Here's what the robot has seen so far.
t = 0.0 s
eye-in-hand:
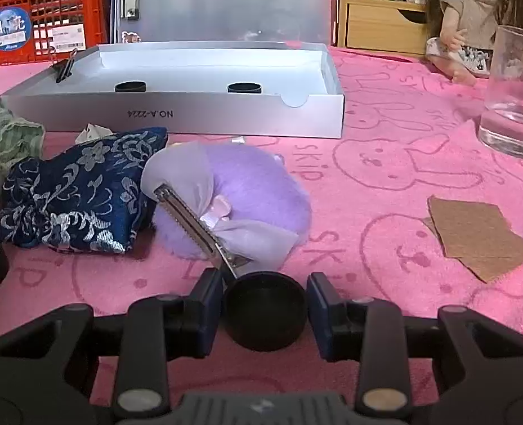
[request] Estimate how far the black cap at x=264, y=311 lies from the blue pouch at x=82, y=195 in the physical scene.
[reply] 102 mm
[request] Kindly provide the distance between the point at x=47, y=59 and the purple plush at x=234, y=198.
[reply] 596 mm
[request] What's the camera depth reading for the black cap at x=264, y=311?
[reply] 132 mm
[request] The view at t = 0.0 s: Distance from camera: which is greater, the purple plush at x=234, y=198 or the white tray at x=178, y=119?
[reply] the white tray
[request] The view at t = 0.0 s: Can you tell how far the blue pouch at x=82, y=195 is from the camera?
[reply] 179 mm
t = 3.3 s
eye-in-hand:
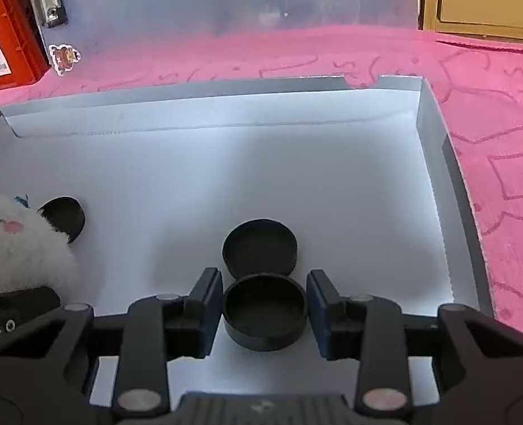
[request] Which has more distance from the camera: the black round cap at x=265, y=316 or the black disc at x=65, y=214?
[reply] the black disc
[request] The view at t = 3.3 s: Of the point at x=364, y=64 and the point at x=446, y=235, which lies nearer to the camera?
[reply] the point at x=446, y=235
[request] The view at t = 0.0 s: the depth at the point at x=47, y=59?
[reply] 597 mm
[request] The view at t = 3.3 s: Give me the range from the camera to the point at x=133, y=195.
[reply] 223 mm
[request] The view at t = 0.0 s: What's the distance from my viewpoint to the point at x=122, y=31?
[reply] 558 mm
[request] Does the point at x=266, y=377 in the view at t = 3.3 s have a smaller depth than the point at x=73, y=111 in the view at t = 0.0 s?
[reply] yes
